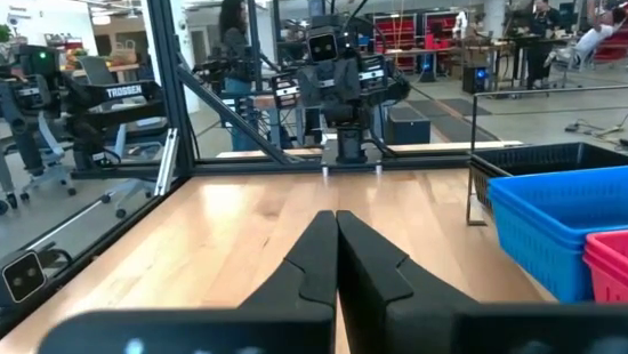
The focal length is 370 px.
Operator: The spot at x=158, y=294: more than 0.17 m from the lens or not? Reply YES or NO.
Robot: YES.
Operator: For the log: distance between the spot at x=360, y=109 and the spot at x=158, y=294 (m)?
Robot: Around 0.484 m.
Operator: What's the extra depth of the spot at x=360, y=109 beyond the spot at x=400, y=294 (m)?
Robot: Around 0.651 m.
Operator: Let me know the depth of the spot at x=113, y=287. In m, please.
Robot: Around 0.421 m.
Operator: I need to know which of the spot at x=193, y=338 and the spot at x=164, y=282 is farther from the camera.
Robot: The spot at x=164, y=282.
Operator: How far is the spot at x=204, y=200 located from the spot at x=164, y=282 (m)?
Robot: Around 0.234 m.
